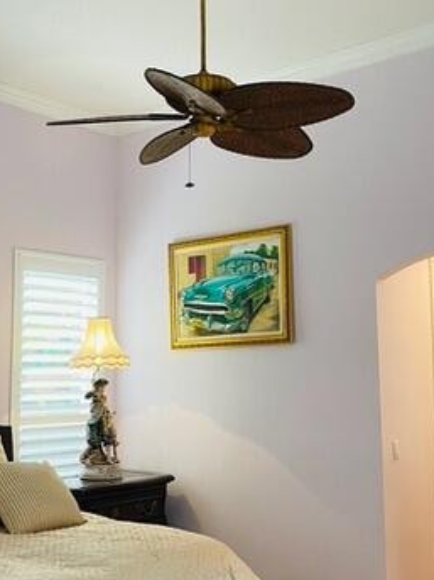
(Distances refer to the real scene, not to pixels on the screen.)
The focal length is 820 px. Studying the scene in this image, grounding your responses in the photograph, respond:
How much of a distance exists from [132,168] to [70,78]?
108 cm

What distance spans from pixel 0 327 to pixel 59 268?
0.67 m

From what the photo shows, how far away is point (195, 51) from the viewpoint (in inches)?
196

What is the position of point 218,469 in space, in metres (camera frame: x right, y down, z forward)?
(0.01, 1.22, 5.60)

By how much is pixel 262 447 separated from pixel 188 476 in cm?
70

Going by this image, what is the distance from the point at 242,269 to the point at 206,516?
1.71 m

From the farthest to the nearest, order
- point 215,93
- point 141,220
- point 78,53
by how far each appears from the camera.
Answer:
point 141,220
point 78,53
point 215,93

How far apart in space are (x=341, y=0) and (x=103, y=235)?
8.84ft

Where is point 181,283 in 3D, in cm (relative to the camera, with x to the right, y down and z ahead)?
(-26, -5, 589)

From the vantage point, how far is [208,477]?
5648 mm

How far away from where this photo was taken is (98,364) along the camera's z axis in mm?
5448

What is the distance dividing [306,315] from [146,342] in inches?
56.0

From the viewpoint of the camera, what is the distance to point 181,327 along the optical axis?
19.2 feet

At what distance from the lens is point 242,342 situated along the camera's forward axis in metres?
5.50

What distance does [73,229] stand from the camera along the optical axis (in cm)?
602

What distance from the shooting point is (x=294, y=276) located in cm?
532

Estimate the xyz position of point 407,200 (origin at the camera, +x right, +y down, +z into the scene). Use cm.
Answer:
(111, -52, 485)

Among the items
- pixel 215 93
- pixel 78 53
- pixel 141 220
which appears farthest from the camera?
pixel 141 220

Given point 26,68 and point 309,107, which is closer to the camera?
point 309,107

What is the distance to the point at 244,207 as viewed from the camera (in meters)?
5.61

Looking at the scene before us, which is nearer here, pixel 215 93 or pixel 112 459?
pixel 215 93

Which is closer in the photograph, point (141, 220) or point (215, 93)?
point (215, 93)

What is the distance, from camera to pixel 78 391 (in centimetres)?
595
